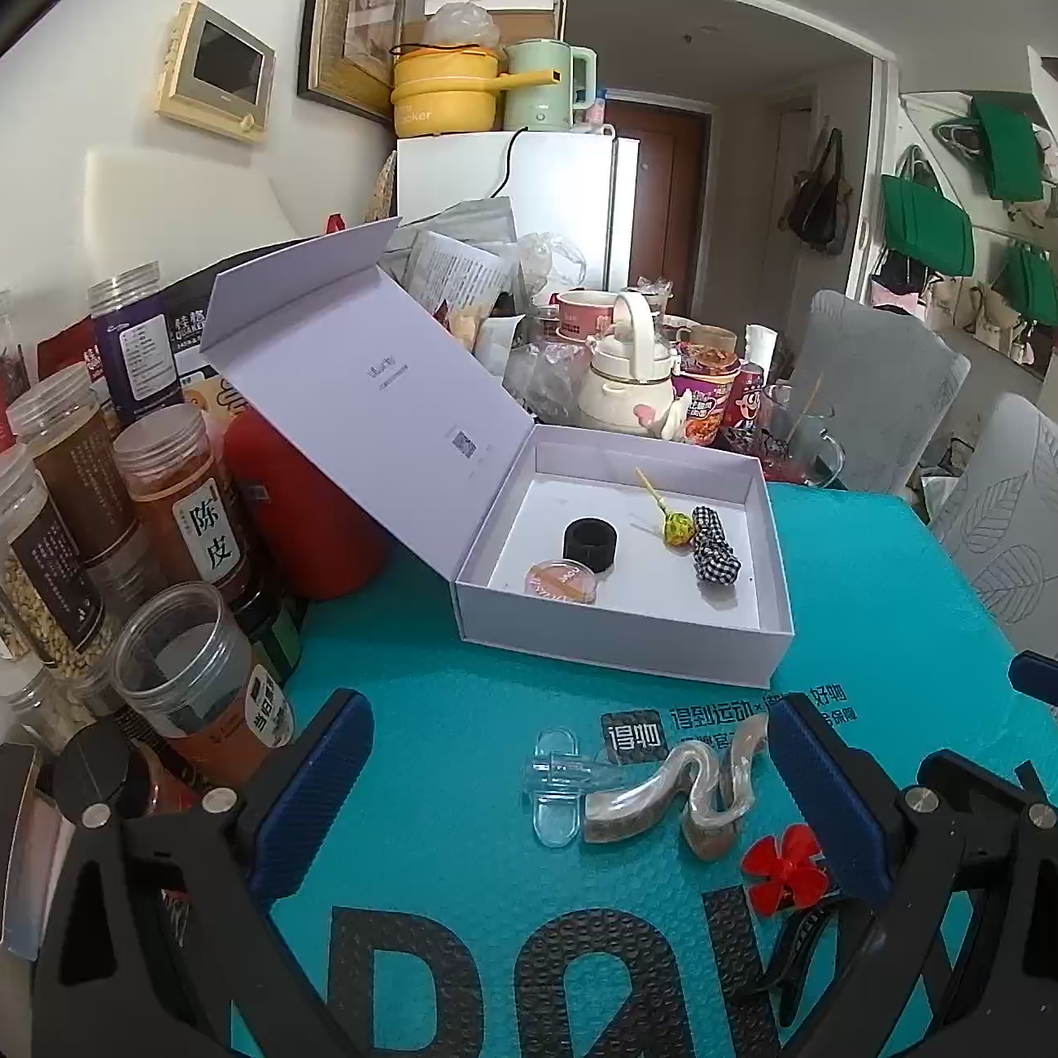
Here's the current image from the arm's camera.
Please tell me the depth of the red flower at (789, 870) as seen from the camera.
20.6 cm
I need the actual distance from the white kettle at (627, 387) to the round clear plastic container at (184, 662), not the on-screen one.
42.8 cm
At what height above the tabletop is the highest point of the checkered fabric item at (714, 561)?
3.5 cm
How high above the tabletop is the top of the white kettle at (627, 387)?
17.6 cm
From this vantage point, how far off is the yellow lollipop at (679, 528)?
41.6 cm
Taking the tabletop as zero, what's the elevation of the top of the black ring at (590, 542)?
3.1 cm
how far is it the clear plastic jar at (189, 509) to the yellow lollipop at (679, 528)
36.2 cm
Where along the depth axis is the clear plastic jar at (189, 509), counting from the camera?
21.6 cm
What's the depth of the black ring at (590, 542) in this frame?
41.3 cm
